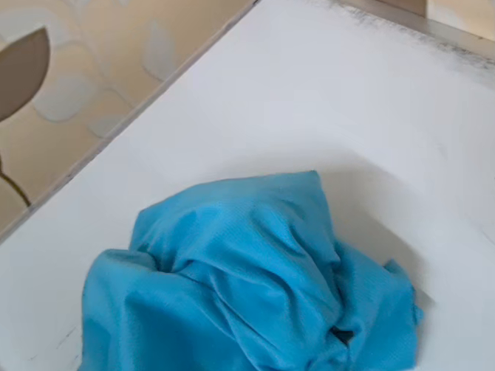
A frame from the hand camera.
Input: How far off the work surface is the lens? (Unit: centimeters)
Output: Approx. 34.4 centimeters.
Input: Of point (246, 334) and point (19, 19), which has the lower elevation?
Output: Point (246, 334).
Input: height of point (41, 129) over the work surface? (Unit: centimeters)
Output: Approx. 0.0 centimeters.
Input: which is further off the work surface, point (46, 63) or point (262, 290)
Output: Point (262, 290).
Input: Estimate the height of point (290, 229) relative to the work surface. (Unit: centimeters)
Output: Approx. 7.9 centimeters.
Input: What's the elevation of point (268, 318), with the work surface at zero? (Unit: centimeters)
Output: Approx. 6.8 centimeters.
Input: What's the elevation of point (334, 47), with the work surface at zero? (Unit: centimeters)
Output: Approx. 0.0 centimeters.
